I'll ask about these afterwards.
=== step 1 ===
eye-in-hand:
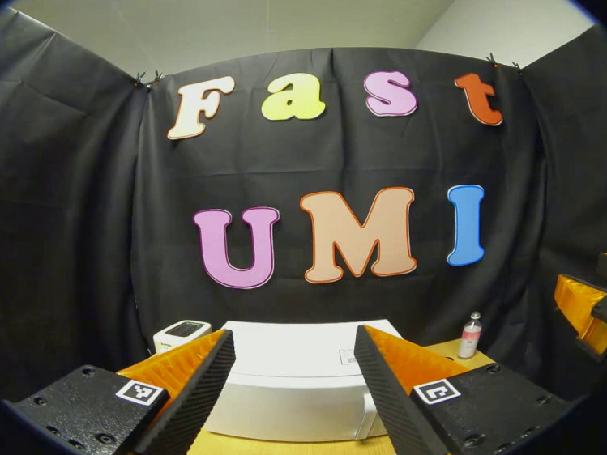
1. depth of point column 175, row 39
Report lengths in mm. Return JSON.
{"value_mm": 940}
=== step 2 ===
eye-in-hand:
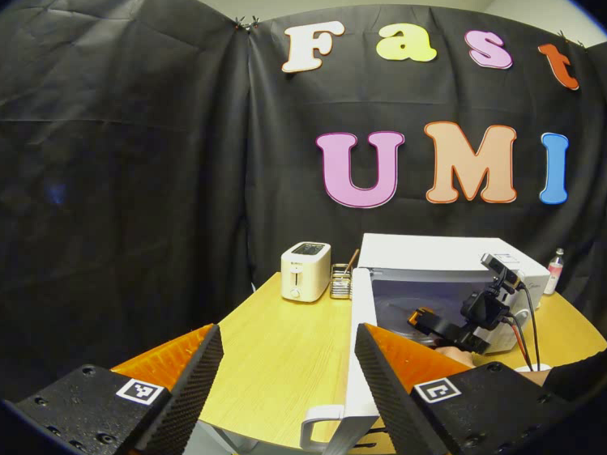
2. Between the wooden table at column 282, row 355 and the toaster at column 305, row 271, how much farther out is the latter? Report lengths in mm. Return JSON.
{"value_mm": 158}
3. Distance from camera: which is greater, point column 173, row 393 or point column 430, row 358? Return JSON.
{"value": "point column 430, row 358"}
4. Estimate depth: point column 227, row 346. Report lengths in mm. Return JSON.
{"value_mm": 494}
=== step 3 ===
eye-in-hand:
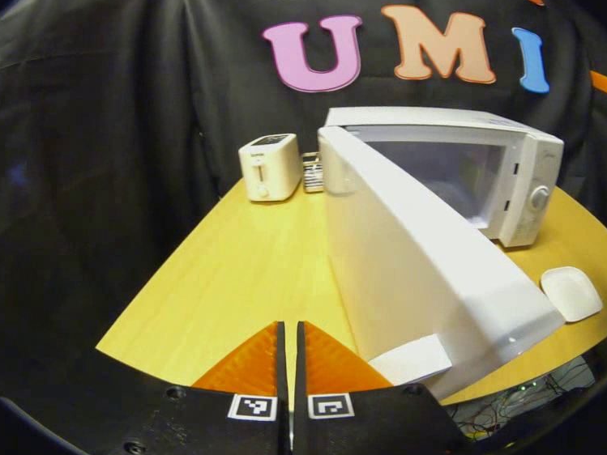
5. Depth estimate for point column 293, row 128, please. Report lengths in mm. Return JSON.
{"value_mm": 750}
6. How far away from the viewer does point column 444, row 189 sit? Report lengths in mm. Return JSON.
{"value_mm": 470}
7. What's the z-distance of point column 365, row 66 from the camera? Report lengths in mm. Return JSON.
{"value_mm": 599}
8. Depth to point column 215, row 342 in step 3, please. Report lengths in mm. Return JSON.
{"value_mm": 303}
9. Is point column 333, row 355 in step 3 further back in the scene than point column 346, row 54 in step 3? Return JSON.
{"value": false}
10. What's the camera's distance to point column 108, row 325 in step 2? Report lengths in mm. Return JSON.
{"value_mm": 451}
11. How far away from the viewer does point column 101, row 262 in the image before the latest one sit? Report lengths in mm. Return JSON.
{"value_mm": 450}
